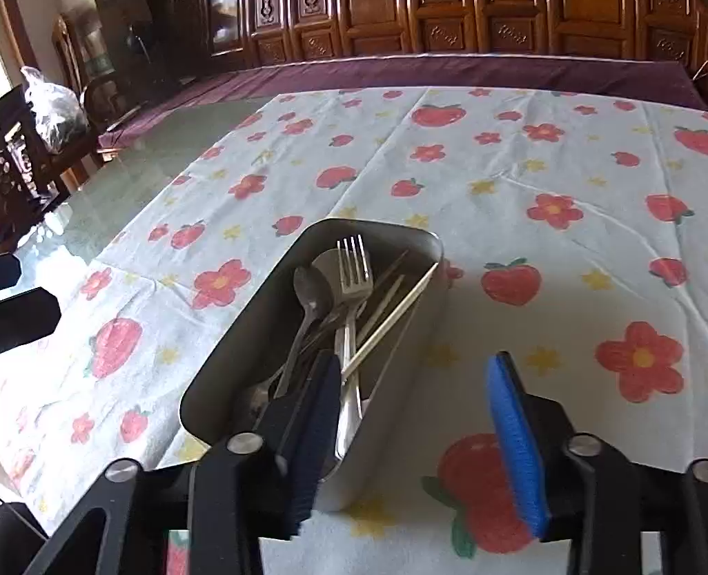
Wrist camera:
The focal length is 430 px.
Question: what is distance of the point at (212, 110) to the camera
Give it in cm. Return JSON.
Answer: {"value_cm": 87.3}

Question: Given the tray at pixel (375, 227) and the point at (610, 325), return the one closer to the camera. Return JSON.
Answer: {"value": "point at (610, 325)"}

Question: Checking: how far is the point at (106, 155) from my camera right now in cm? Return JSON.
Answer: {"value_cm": 151.1}

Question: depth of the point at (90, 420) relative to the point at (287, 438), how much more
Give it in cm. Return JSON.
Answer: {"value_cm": 24.9}

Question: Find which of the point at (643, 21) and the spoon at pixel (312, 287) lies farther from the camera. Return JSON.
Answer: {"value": "point at (643, 21)"}

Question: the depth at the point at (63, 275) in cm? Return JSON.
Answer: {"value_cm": 53.8}

